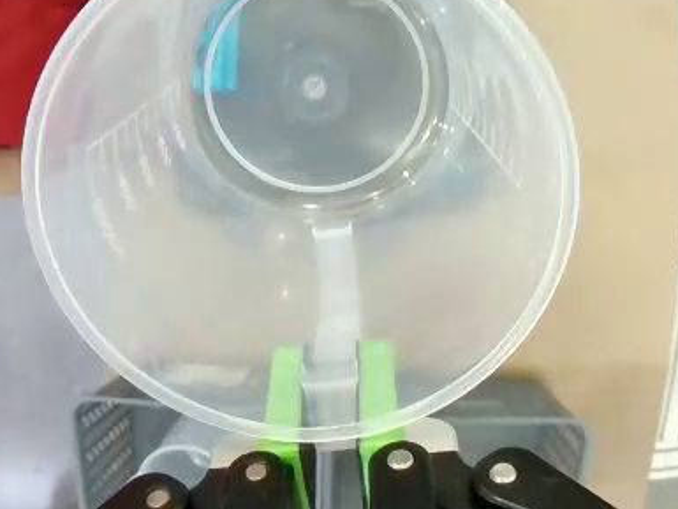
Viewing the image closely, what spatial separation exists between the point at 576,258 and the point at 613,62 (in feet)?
0.64

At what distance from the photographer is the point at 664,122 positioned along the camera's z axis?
57.3 cm

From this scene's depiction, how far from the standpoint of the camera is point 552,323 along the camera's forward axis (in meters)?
0.61

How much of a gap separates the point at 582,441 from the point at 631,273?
0.19 metres

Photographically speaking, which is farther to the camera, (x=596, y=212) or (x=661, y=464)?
(x=661, y=464)

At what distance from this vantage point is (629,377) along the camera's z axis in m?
0.62

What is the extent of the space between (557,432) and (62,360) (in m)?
1.48

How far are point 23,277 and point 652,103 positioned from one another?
160.9cm

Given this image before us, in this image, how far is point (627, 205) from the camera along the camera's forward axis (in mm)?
589

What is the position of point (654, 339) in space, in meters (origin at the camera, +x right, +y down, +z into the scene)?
(0.330, 0.091, 0.612)

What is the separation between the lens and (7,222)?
1612 mm

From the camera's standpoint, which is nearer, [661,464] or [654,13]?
[654,13]

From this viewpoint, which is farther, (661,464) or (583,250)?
(661,464)

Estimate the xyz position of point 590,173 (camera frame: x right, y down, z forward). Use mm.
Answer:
(246, -75, 587)

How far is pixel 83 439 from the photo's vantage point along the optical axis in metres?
0.53

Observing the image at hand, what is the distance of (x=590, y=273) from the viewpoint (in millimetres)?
603

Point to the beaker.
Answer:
(310,115)

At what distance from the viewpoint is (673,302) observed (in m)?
0.60
